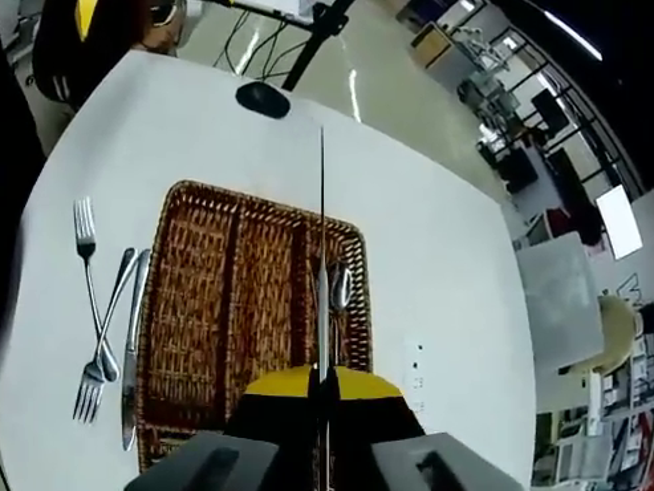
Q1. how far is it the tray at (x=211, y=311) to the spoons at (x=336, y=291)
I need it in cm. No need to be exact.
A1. Best guess: 16 cm.

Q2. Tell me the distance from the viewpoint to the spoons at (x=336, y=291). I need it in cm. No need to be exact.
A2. It's roughly 36 cm from the lens.

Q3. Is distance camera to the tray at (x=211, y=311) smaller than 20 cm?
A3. no

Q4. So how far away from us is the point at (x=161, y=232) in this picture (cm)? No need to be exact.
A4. The point at (x=161, y=232) sits about 24 cm away.

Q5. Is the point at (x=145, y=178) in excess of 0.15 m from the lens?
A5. yes

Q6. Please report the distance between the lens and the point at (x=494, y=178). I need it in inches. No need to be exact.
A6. Maybe 138 in.

